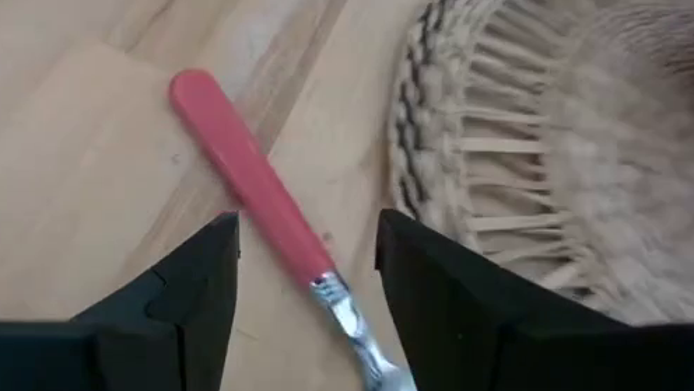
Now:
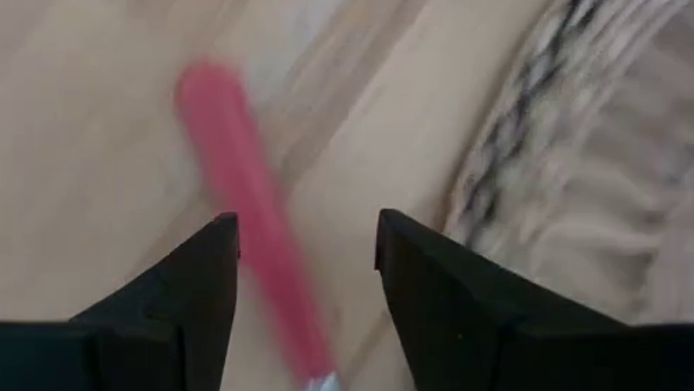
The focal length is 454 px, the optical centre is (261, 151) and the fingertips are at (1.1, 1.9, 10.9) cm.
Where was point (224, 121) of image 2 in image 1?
[211, 105]
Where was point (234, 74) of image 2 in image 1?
[212, 78]
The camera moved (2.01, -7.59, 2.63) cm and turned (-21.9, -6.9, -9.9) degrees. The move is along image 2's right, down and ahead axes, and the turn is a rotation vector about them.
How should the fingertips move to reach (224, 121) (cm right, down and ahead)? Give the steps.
In image 1: (211, 105)
Lens distortion: small
Without the rotation = (211, 105) rotated by (21.9, 6.9, 9.9) degrees = (290, -90)
Parallax in y = -90 − 121 = -211 px
Pixels from centre = -90 − 151 = -241 px
Depth = (focal length × move down − pixels from centre × move ahead) ÷ parallax = (454 × (-7.59) − (-241) × 2.63) ÷ (-211) = (-3445.86 − (-633.83)) ÷ (-211) = -2812.03 ÷ (-211) = 13.3 cm
Right of the camera = (x − centre x) × depth ÷ focal length = (224 − 261) × 13.3 ÷ 454 = -1.1 cm
Down from the camera = (y − centre y) × depth ÷ focal length = (121 − 151) × 13.3 ÷ 454 = -0.9 cm
Offset = (right, down, depth) − fingertips = (-1.1, -0.9, 13.3) − (1.1, 1.9, 10.9) = (-2.2, -2.8, 2.4) cm
If I closed now, would that point be between the fingertips? no
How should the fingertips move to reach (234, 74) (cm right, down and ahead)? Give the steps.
In image 1: (212, 78)
Lens distortion: small
Without the rotation = (212, 78) rotated by (21.9, 6.9, 9.9) degrees = (296, -125)
Parallax in y = -125 − 74 = -199 px
Pixels from centre = -125 − 151 = -276 px
Depth = (focal length × move down − pixels from centre × move ahead) ÷ parallax = (454 × (-7.59) − (-276) × 2.63) ÷ (-199) = (-3445.86 − (-725.88)) ÷ (-199) = -2719.98 ÷ (-199) = 13.7 cm
Right of the camera = (x − centre x) × depth ÷ focal length = (234 − 261) × 13.7 ÷ 454 = -0.8 cm
Down from the camera = (y − centre y) × depth ÷ focal length = (74 − 151) × 13.7 ÷ 454 = -2.3 cm
Offset = (right, down, depth) − fingertips = (-0.8, -2.3, 13.7) − (1.1, 1.9, 10.9) = (-1.9, -4.2, 2.8) cm
If I closed now, would that point be between the fingertips? no
